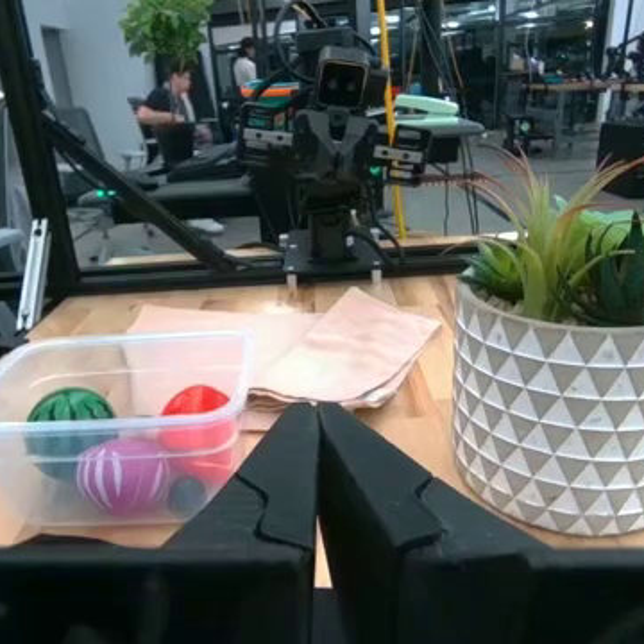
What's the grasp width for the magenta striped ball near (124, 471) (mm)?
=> About 52 millimeters.
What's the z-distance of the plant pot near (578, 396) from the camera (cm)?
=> Estimated at 28.4 centimeters.
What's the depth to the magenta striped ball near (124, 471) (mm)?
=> That's 318 millimeters.
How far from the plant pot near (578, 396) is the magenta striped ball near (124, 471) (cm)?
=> Straight line: 23.7 centimeters.
